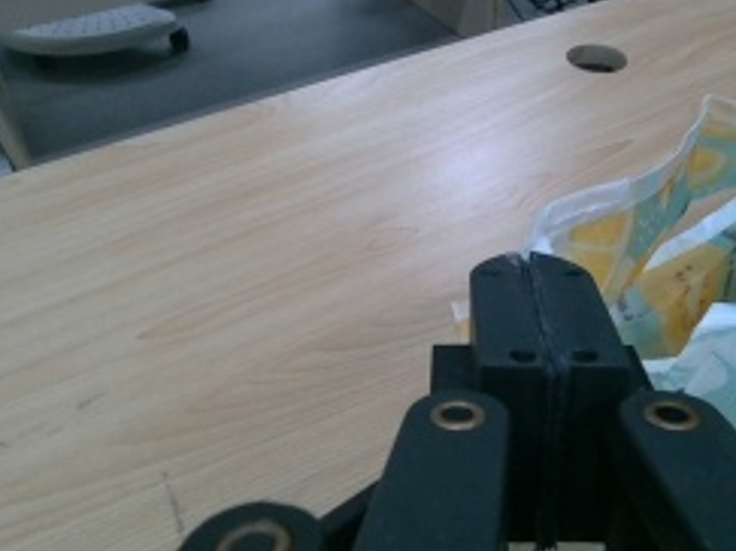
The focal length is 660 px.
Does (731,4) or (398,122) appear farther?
(731,4)

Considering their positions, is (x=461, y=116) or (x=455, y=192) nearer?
(x=455, y=192)

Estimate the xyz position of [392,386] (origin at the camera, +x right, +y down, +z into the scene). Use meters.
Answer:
(0.012, 0.051, 0.307)

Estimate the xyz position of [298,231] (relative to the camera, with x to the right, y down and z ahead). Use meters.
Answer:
(-0.039, -0.025, 0.390)

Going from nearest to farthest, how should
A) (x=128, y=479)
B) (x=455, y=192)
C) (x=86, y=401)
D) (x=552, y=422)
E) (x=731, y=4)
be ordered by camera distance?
(x=552, y=422) → (x=128, y=479) → (x=86, y=401) → (x=455, y=192) → (x=731, y=4)

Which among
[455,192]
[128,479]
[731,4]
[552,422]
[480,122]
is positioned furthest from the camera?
[731,4]

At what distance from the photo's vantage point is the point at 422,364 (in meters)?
0.314

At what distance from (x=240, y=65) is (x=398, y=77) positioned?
136.3cm

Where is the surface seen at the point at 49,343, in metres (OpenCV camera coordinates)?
(-0.154, 0.033, 0.346)

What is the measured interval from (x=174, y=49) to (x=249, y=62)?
223 mm

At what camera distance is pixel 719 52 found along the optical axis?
0.507 meters

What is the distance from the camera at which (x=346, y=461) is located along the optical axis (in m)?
0.282

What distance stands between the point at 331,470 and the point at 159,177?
0.800ft

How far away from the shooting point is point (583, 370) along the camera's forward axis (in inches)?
3.02

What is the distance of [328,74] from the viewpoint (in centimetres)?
172.6

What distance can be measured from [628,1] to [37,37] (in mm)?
1570

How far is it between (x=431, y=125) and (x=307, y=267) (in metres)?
0.156

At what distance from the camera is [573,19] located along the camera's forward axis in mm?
565

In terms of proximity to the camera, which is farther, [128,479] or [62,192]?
[62,192]

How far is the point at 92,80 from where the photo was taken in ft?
5.756

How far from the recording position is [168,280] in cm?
37.0

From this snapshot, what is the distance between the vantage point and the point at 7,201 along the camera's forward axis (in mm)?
433

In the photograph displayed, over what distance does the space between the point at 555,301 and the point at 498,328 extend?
0.012 meters
